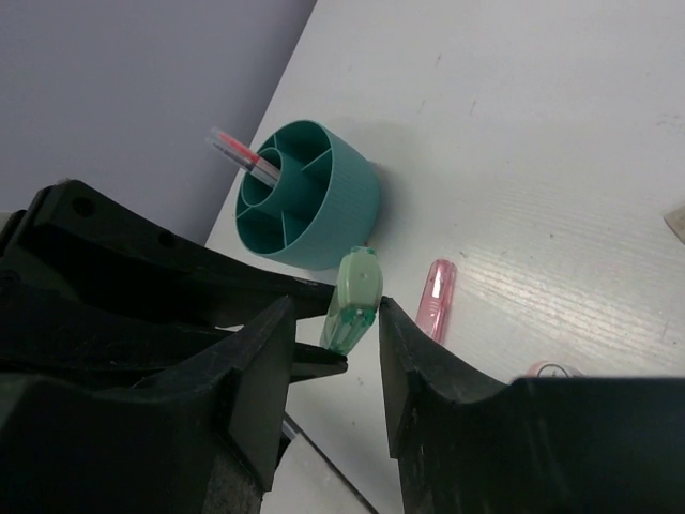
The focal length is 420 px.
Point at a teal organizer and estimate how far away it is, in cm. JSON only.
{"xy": [343, 205], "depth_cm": 39.6}
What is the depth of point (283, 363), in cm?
12.5
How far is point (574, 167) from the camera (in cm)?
33.9
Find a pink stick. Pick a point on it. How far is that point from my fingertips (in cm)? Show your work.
Where the fingertips would meet: at (335, 308), depth ≈ 14.9 cm
Pink stick: at (436, 301), depth ≈ 37.7 cm
Ahead = object depth − fingertip depth = 37.7 − 14.9 = 22.8 cm
Right of the fingertips ≈ 8.1 cm
Down from the fingertips ≈ 2.3 cm
Total distance = √(ahead² + right² + down²) = √(22.8² + 8.1² + 2.3²) = 24.3 cm
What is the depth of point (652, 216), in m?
0.295
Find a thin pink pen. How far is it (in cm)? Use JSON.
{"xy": [241, 153], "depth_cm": 41.8}
